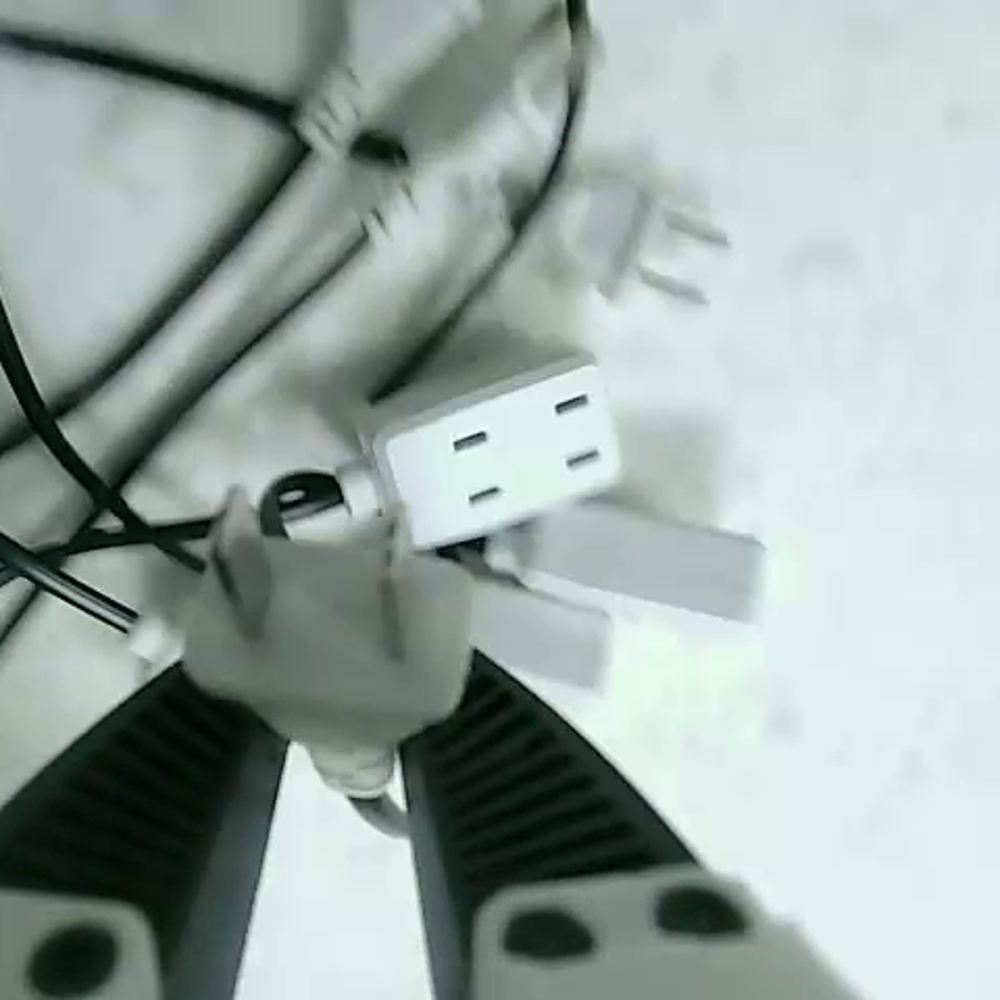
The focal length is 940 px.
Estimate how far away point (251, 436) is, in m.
0.21
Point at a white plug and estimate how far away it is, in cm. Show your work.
Position in the image: (476, 448)
Opposite edges: (345, 487), (609, 412)
Size in pixels = √((609 − 345)² + (487 − 412)²) = 274 px
Actual size ≈ 5.6 cm
Distance from the camera = focal length × actual size / size in pixels = 940 × 5.6 / 274 = 19.2 cm
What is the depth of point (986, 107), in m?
0.19
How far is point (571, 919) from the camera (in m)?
0.07
